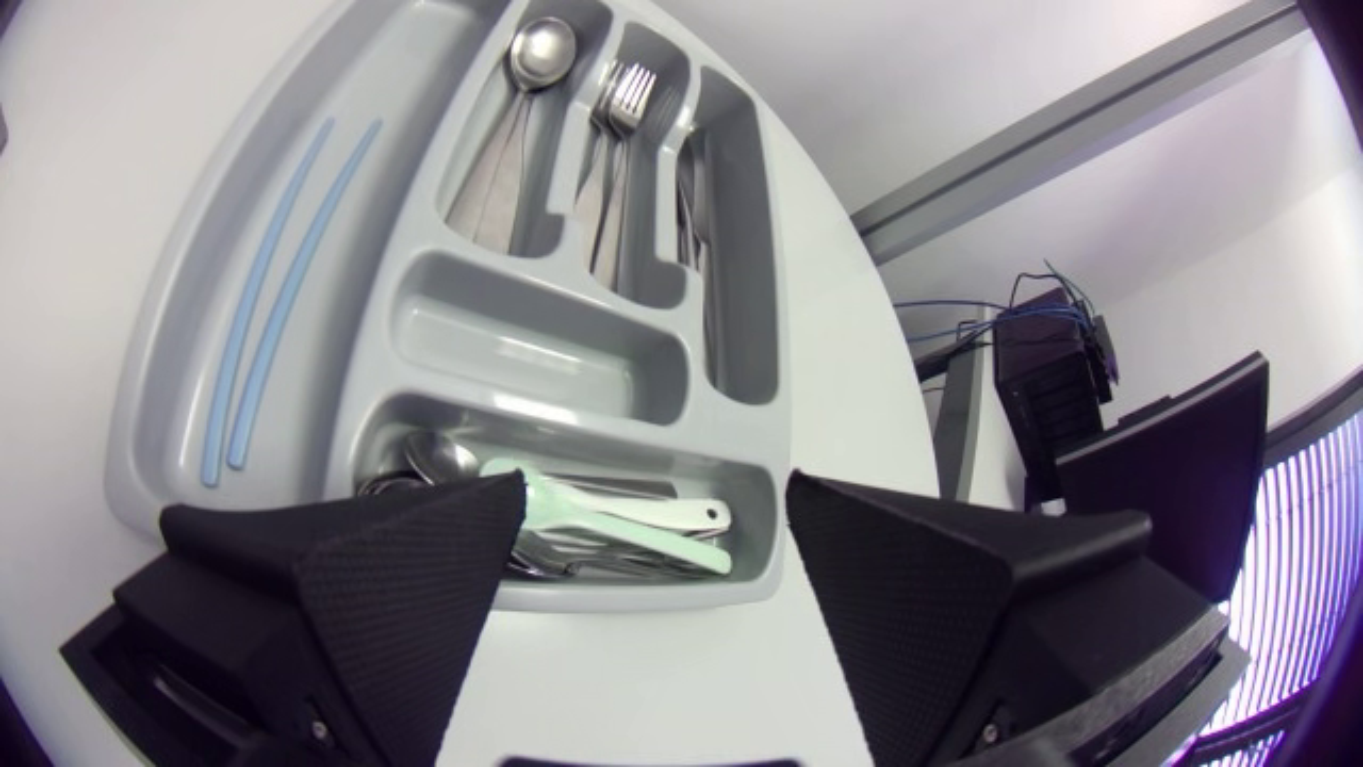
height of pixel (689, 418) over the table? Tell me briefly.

Measured up from the table, pixel (689, 418) is at 4 centimetres.

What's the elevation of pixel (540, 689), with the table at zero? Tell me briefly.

Relative to the table, the height of pixel (540, 689) is 0 centimetres.

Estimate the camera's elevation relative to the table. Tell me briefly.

The camera is 19 centimetres above the table.

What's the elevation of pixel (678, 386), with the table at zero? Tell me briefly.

Relative to the table, the height of pixel (678, 386) is 4 centimetres.

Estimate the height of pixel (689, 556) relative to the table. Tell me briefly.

Measured up from the table, pixel (689, 556) is at 2 centimetres.

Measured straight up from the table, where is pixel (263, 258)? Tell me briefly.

Pixel (263, 258) is 0 centimetres above the table.

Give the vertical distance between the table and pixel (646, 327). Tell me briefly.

Measured up from the table, pixel (646, 327) is at 4 centimetres.

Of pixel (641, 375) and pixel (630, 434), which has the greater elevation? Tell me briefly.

Of pixel (641, 375) and pixel (630, 434), pixel (630, 434) is higher.

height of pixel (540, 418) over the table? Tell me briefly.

Relative to the table, the height of pixel (540, 418) is 4 centimetres.

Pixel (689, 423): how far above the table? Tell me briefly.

Pixel (689, 423) is 4 centimetres above the table.

